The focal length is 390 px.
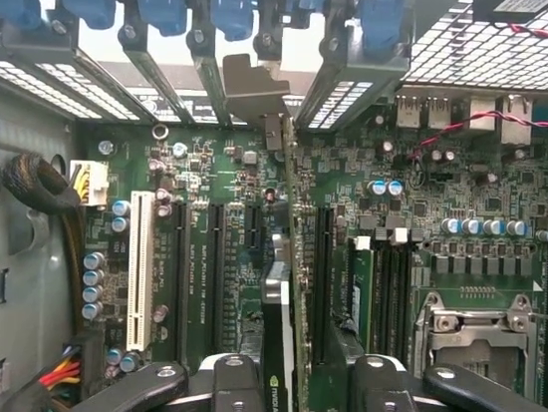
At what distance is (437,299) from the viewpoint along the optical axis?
9.10 inches

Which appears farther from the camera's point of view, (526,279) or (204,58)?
(526,279)

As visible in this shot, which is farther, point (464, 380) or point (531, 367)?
point (531, 367)

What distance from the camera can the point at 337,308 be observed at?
0.228m

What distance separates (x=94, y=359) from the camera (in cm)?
20.7

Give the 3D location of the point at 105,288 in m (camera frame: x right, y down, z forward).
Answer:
(-0.096, 0.047, 0.222)

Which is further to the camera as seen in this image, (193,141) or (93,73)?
(193,141)

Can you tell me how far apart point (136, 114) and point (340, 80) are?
115 millimetres

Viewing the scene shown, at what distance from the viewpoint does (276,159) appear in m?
0.228

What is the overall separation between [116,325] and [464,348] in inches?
8.01

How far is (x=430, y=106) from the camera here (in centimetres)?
21.7

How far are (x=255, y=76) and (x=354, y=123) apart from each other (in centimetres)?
11.3

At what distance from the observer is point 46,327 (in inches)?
7.80

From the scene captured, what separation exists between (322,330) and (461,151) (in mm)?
134

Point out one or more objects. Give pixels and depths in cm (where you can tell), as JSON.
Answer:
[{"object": "gpu", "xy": [288, 293]}, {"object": "green motherboard", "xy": [458, 213], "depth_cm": 23.2}]

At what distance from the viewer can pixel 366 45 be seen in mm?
118

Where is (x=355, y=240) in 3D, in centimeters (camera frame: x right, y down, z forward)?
(4.5, 1.9, 21.7)

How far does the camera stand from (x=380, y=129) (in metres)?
0.231
